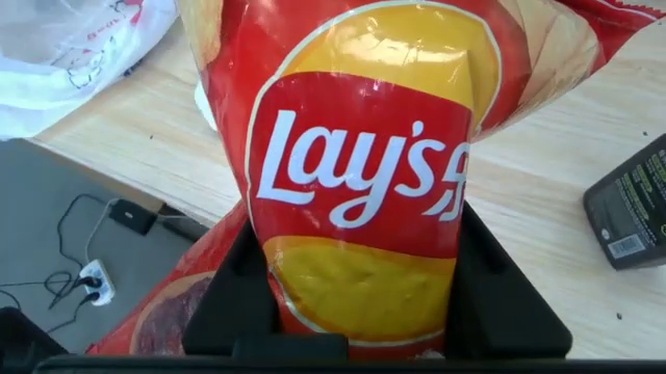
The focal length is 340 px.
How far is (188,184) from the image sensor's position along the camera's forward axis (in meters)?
0.356

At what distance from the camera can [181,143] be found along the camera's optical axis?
376mm

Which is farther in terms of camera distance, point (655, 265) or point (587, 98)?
point (587, 98)

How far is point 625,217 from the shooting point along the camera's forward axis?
233 millimetres

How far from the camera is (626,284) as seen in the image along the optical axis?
0.256 m

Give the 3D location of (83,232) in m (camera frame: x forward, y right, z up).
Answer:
(1.466, -1.062, -0.188)

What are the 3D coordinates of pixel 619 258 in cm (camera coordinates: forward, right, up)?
(24.9, 21.3, -5.1)

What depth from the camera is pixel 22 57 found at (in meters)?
0.464

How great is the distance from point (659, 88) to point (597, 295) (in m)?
0.198

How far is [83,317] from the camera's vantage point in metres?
1.337

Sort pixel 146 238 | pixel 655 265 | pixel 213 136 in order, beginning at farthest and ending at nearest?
pixel 146 238, pixel 213 136, pixel 655 265

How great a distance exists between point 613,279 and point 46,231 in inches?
75.07

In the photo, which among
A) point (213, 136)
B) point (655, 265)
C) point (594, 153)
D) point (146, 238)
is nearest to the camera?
point (655, 265)

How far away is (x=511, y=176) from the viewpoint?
29.8 cm

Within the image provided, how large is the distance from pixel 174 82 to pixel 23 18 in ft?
0.932

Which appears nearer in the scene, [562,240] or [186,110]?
[562,240]

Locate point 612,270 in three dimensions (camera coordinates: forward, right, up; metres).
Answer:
(0.261, 0.217, -0.063)

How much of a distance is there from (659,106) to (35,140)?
0.651 m

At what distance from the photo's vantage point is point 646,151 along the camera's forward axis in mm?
208

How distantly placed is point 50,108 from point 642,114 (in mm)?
625

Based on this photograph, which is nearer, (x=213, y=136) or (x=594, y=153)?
(x=594, y=153)

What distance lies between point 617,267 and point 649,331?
4.7cm

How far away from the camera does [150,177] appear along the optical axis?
368 millimetres
